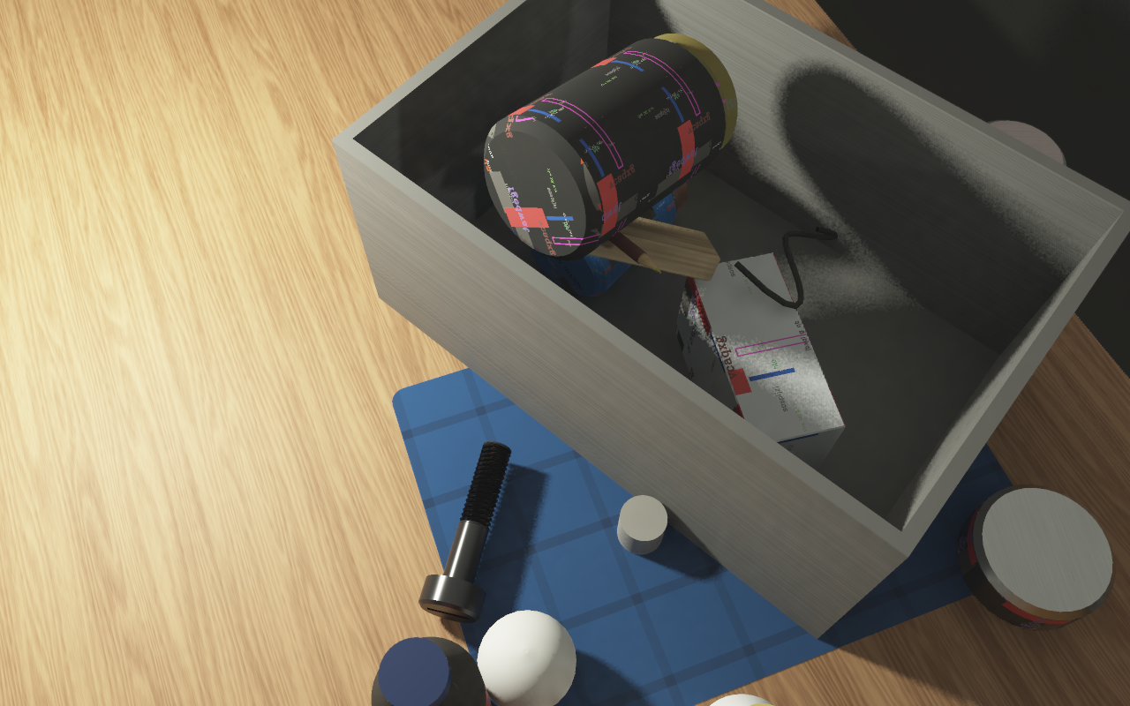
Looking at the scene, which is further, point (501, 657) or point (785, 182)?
point (785, 182)

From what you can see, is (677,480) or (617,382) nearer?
(617,382)

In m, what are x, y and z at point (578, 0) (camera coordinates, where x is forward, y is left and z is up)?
(0.655, -0.009, 0.244)

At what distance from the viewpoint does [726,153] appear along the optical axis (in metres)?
0.72

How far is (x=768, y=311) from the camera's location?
0.60m

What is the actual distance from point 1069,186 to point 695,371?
0.25 m

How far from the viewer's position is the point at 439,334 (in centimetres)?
66.1

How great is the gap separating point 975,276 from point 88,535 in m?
0.61

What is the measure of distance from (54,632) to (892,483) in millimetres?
536

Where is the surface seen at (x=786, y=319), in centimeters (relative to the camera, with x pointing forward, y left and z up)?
(59.4, -13.9, 2.1)

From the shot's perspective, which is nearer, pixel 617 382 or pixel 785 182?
pixel 617 382

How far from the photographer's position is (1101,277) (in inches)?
41.38

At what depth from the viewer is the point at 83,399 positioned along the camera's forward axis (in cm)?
65.3

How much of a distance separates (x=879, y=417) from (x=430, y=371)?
12.30 inches

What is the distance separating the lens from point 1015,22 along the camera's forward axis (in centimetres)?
103.2

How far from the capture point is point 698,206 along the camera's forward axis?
2.413 ft

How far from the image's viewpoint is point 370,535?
608 mm

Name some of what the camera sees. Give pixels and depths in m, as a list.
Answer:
- can (1035, 558): 0.570 m
- cap (642, 524): 0.584 m
